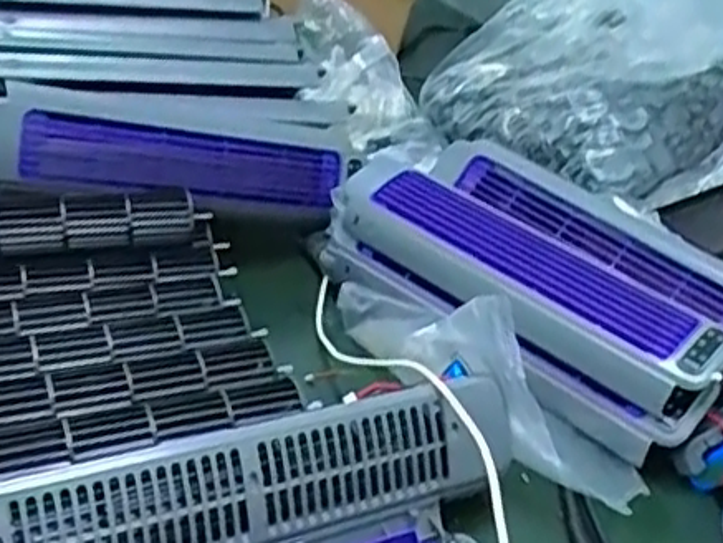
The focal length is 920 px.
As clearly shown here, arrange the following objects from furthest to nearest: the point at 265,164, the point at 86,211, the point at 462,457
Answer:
the point at 265,164 > the point at 86,211 > the point at 462,457

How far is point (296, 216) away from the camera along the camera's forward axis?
0.739 m

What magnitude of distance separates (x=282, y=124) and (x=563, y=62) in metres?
0.261

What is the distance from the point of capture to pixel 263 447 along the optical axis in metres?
0.455

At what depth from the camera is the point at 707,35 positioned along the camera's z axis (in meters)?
0.817

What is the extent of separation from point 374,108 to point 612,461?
0.423m

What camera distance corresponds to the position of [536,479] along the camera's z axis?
546 millimetres

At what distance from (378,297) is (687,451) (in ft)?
0.761

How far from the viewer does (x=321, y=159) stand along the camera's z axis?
732 mm

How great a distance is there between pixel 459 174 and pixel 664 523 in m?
0.312

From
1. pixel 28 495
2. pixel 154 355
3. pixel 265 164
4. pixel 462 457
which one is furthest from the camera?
pixel 265 164

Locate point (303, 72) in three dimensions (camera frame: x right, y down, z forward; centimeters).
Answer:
(-5.0, -17.2, 79.7)

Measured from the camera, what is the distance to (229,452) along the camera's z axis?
446 millimetres

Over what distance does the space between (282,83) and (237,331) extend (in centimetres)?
25.4

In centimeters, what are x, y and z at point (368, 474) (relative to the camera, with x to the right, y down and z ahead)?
(0.3, 10.5, 47.9)

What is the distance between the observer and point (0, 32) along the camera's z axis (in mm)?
674

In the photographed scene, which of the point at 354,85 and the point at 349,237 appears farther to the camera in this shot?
the point at 354,85

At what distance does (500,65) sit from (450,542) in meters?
0.490

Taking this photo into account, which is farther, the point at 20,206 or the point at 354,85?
the point at 354,85

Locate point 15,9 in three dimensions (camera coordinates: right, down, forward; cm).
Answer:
(-25.5, -19.4, 69.0)

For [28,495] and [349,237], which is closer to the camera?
[28,495]

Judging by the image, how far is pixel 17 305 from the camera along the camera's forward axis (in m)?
0.607

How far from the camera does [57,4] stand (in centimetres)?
69.4
